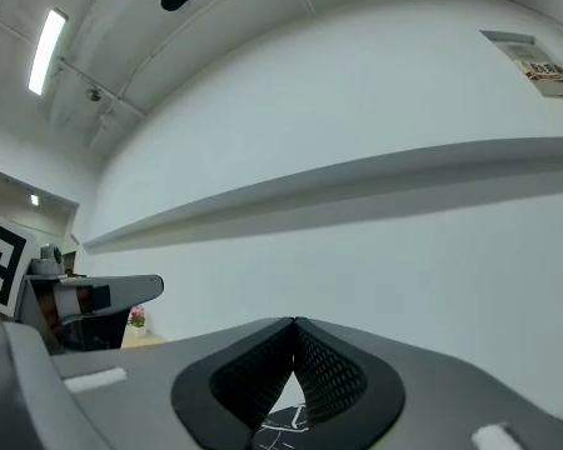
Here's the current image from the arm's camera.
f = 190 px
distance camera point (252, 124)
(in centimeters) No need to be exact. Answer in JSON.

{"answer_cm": 80}

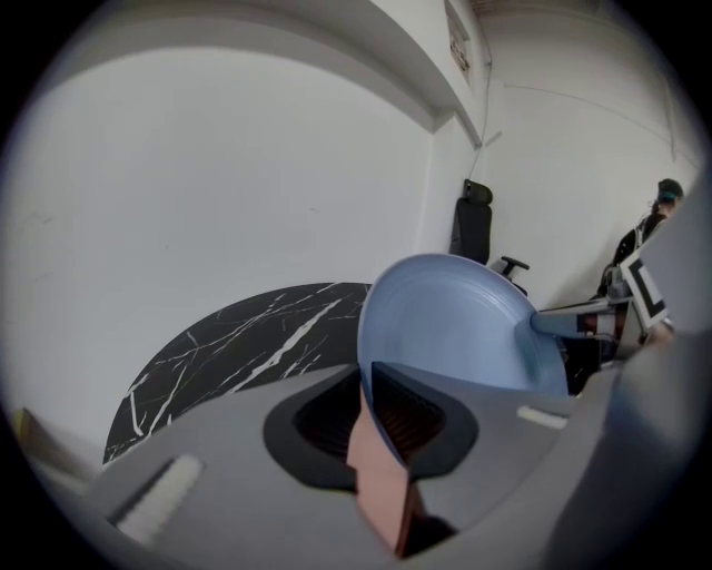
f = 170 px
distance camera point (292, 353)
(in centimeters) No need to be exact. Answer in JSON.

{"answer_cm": 26}

